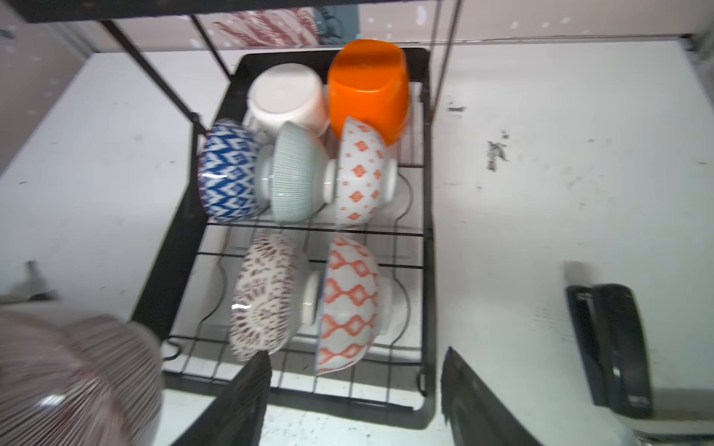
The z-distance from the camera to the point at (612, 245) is 28.7 cm.
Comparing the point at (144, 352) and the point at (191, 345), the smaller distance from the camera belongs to the point at (144, 352).
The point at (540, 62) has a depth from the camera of 40.5 cm.
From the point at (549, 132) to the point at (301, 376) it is 43.7 cm.
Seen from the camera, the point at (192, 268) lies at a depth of 30.7 cm.
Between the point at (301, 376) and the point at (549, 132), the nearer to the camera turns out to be the point at (301, 376).
